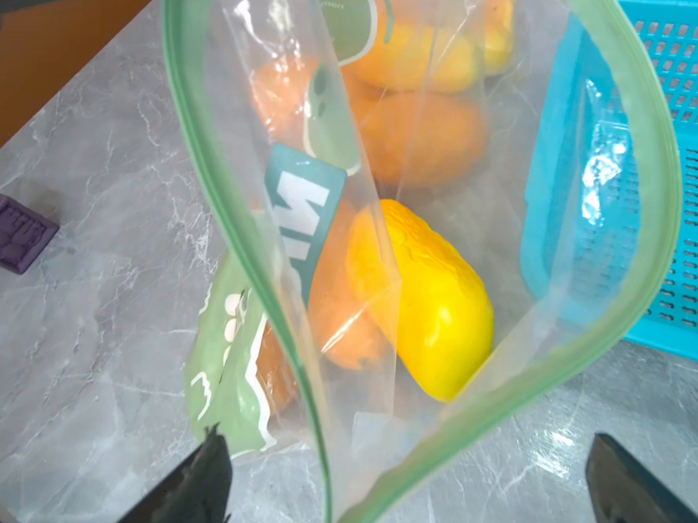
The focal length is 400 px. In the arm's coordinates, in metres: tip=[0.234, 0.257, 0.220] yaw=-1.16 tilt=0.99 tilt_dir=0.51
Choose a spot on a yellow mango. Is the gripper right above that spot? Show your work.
Yellow mango: pixel (442, 303)
Spot straight below the gripper: (455, 469)
Error right in the image ≈ 0.001 m
Error up in the image ≈ 0.076 m
Image right, in the arm's axes = (cos(yaw), sin(yaw)) = (cos(-1.16), sin(-1.16)) = (0.399, -0.917)
Image up, in the arm's axes = (-sin(yaw), cos(yaw)) = (0.917, 0.399)
Move = error right × image right + error up × image up = 0.001 × (0.399, -0.917) + 0.076 × (0.917, 0.399) = (0.070, 0.029) m
Goal = tip + move = (0.234, 0.257) + (0.070, 0.029) = (0.304, 0.286) m
Length of the move = √(0.070² + 0.029²) = 0.076 m
Lined up (within 0.02 m)? 0.076 ≥ 0.02, so no
